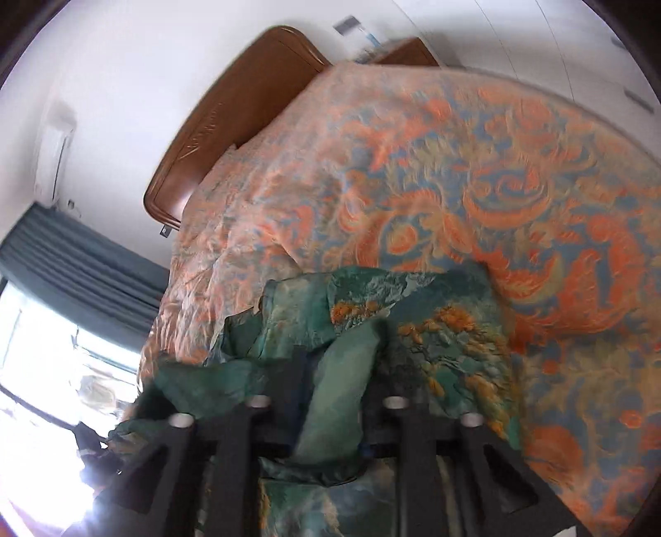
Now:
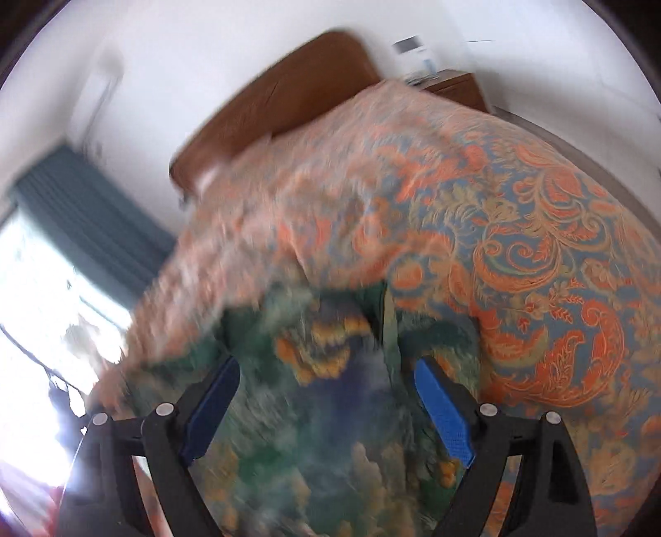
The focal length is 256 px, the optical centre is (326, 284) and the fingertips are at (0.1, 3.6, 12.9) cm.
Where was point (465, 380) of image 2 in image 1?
[490, 327]
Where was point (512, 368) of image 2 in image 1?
[534, 304]
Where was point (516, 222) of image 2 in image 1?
[497, 159]
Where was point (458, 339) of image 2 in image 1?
[471, 287]
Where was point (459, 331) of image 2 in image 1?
[469, 278]
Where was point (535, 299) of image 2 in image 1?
[538, 228]
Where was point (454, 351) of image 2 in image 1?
[470, 300]
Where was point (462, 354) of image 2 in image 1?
[479, 301]
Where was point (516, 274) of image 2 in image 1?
[512, 209]
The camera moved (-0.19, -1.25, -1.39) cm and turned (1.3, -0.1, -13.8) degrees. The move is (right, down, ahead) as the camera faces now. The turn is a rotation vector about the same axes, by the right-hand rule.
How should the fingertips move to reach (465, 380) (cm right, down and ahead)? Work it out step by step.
Match in image 1: (490, 327)
Lens distortion: too large to triangulate
Depth ≈ 16.4 cm
Right of the camera ≈ 10.6 cm
Down from the camera ≈ 7.3 cm
From the fingertips = (right, down, depth) − fingertips = (10.6, 7.3, 16.4) − (0.1, 3.6, 12.9) = (10.5, 3.7, 3.5) cm
Is that point where the fingertips would close? no
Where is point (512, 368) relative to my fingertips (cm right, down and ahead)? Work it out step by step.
Match in image 1: (534, 304)
Lens distortion: too large to triangulate
Depth ≈ 15.7 cm
Right of the camera ≈ 15.0 cm
Down from the camera ≈ 6.7 cm
From the fingertips = (right, down, depth) − fingertips = (15.0, 6.7, 15.7) − (0.1, 3.6, 12.9) = (14.9, 3.1, 2.8) cm
Is that point where the fingertips would close? no
